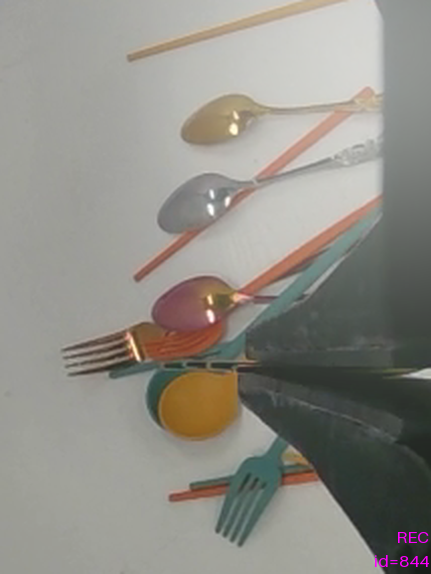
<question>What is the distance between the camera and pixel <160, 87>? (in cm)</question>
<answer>~54 centimetres.</answer>
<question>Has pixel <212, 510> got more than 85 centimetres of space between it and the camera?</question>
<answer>No.</answer>
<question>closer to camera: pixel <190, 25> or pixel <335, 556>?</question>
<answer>Pixel <335, 556>.</answer>
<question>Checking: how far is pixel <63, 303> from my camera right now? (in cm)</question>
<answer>~49 centimetres.</answer>
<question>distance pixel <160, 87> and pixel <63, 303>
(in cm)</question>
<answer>~16 centimetres.</answer>
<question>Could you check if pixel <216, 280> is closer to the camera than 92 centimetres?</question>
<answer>Yes.</answer>
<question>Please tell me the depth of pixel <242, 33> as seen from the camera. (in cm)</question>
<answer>~54 centimetres.</answer>
